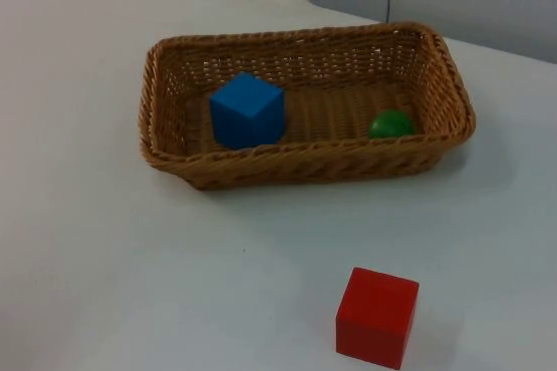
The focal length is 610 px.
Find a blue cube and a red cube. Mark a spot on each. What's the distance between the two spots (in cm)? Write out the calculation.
Blue cube: pixel (247, 107), depth ≈ 54.6 cm
Red cube: pixel (376, 311), depth ≈ 41.8 cm
Gap across the image ≈ 19.8 cm
Depth gap = 54.6 − 41.8 = 12.8 cm
Straight-line distance = √(gap across the image² + depth gap²) = √(19.8² + 12.8²) = 23.6 cm
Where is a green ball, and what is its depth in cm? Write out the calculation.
Position in the image: (391, 122)
Edge pixels: (371, 124), (412, 122)
Size in the image = √((412 − 371)² + (124 − 122)²) = 41 px
True size ≈ 3.7 cm
Distance = focal length × true size ÷ size in the image = 610 × 3.7 ÷ 41 = 55.0 cm
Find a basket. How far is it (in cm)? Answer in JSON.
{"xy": [340, 75], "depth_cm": 65.2}
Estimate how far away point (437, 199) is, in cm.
56.0
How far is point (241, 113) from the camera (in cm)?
54.1
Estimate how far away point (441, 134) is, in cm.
52.1
